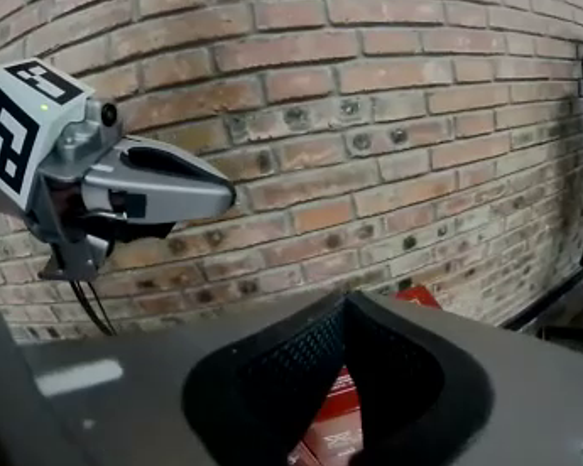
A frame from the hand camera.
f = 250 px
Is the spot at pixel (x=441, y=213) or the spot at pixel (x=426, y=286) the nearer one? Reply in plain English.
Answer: Between the spot at pixel (x=441, y=213) and the spot at pixel (x=426, y=286), the one that comes first in depth is the spot at pixel (x=441, y=213).
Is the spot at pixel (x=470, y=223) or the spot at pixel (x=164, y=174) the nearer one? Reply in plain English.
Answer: Between the spot at pixel (x=470, y=223) and the spot at pixel (x=164, y=174), the one that comes first in depth is the spot at pixel (x=164, y=174).
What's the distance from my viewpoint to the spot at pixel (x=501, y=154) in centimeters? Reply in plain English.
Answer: The spot at pixel (x=501, y=154) lies at roughly 45.4 centimetres from the camera.
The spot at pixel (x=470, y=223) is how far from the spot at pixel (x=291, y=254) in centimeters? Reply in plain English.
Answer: From the spot at pixel (x=291, y=254) to the spot at pixel (x=470, y=223) it is 43.3 centimetres.
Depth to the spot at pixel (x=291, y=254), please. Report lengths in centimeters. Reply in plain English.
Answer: The spot at pixel (x=291, y=254) sits 50.7 centimetres from the camera.
